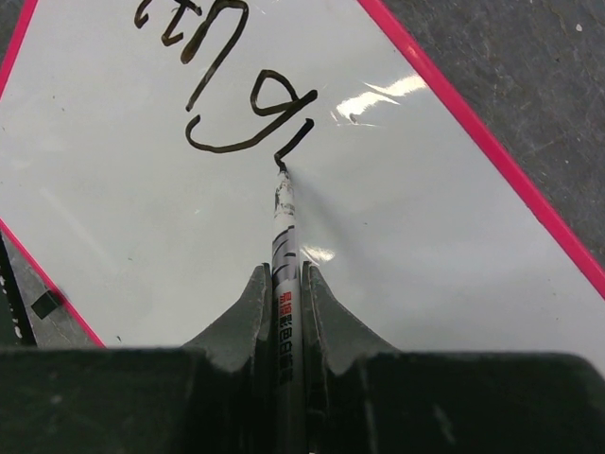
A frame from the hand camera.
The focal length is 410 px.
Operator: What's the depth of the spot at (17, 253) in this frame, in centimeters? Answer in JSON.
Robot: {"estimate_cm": 31.0}
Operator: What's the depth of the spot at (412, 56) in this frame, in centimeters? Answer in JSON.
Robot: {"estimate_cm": 14.9}
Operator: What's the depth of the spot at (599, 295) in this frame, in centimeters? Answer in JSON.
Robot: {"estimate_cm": 15.4}
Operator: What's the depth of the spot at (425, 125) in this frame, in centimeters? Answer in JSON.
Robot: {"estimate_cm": 15.4}
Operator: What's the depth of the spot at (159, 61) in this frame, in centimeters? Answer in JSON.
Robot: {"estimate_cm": 18.8}
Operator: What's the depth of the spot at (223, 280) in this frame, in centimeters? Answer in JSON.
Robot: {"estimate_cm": 21.1}
